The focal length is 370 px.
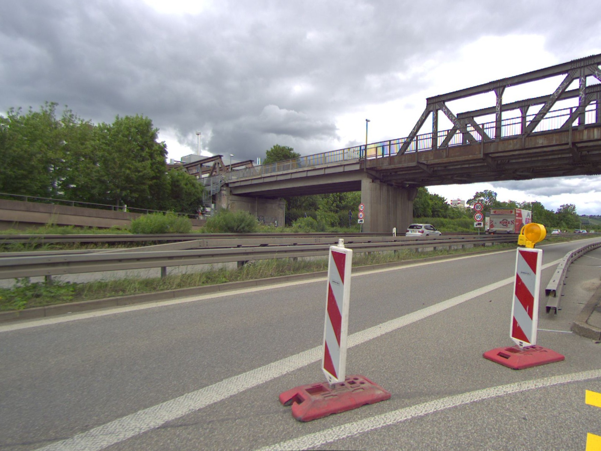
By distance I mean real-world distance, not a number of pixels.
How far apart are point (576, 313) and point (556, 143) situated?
20.8 meters

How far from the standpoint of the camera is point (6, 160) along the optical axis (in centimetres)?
3212

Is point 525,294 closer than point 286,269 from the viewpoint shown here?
Yes

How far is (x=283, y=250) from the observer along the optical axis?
10292 mm

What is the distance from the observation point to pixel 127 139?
44.3 metres

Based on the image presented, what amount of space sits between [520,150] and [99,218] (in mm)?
29330

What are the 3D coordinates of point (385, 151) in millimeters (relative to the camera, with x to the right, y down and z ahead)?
(6940, -5761, 29732)

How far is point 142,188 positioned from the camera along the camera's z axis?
4088 centimetres

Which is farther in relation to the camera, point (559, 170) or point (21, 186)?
point (21, 186)

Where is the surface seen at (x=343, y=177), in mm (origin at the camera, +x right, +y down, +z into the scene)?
(4048, -4347, 34651)

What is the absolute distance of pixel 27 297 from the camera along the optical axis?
6116mm

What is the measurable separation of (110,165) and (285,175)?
17203 millimetres

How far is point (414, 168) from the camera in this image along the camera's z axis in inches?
1300

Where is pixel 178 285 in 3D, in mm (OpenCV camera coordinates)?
(-2452, 1174, 7688)

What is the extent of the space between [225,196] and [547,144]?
120 ft

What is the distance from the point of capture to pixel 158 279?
850 cm

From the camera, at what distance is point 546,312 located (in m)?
6.33

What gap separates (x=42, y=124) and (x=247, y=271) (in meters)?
42.3

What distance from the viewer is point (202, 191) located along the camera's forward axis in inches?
2110

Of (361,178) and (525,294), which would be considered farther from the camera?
(361,178)

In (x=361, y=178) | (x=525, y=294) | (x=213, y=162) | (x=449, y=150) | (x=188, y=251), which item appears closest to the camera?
(x=525, y=294)

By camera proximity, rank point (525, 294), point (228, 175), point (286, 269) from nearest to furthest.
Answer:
point (525, 294), point (286, 269), point (228, 175)

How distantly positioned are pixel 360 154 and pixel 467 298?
94.0 feet
